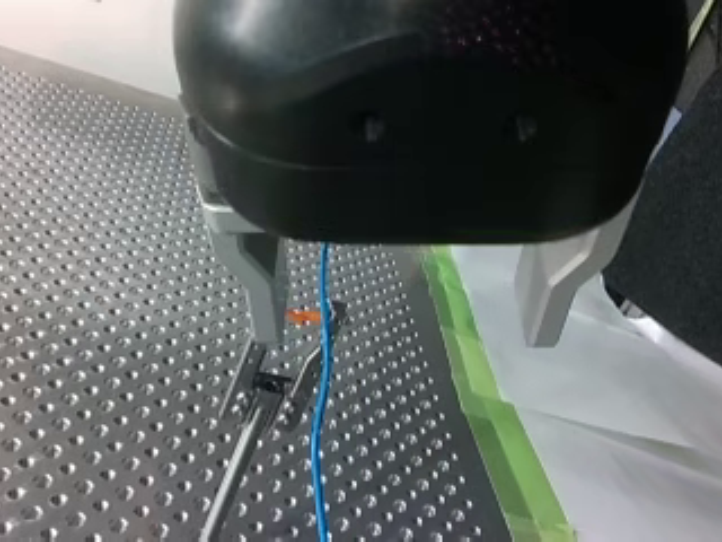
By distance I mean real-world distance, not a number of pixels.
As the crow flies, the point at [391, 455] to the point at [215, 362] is 5.3 inches.
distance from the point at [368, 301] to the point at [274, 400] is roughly 13.3 inches
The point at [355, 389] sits 19.5 inches from the camera.
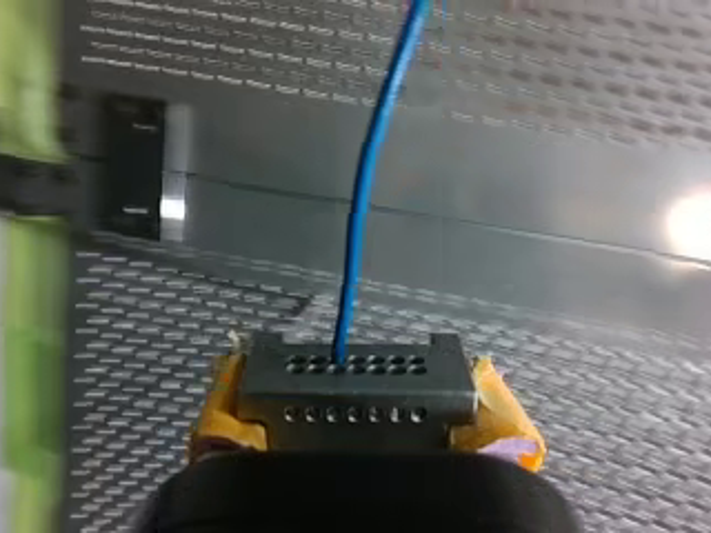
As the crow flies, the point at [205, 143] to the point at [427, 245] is 6.8 inches.
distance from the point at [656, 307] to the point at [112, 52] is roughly 16.3 inches
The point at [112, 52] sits 18.5 inches from the camera.
